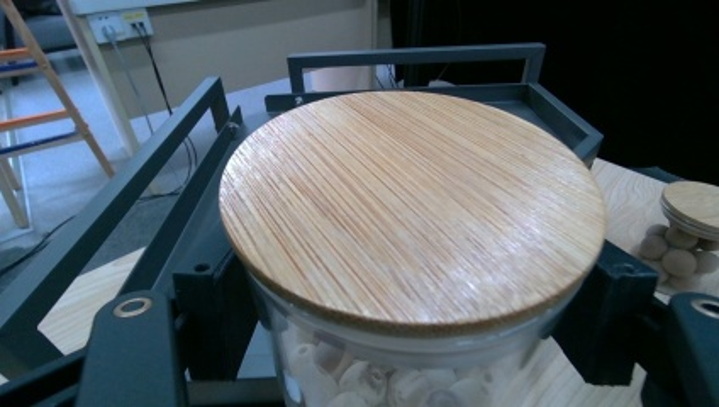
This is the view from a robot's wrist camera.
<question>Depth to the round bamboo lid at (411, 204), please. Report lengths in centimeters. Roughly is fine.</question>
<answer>around 7 centimeters</answer>
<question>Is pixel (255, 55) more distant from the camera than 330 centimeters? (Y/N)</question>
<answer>N</answer>
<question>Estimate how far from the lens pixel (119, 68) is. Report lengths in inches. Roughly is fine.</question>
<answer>around 50 inches</answer>
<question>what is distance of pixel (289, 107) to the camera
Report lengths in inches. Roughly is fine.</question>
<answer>around 14 inches</answer>
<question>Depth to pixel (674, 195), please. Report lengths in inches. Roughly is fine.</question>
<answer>around 12 inches</answer>
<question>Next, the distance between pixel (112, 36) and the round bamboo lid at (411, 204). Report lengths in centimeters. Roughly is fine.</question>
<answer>around 149 centimeters</answer>
